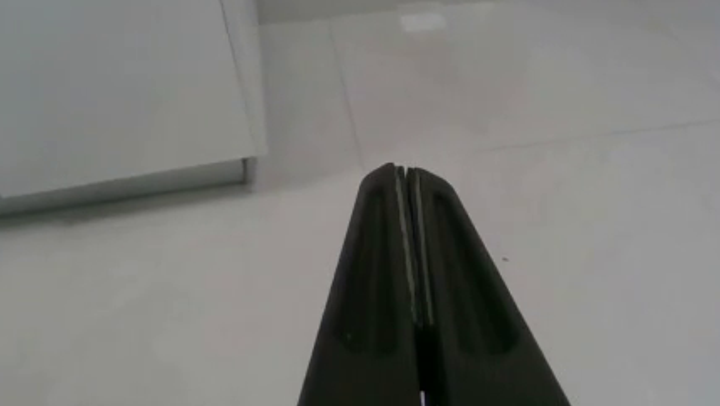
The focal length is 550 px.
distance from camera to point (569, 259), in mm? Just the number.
826

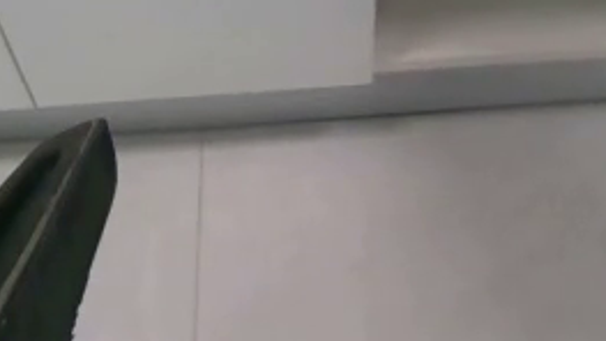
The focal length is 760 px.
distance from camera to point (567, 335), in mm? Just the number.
766

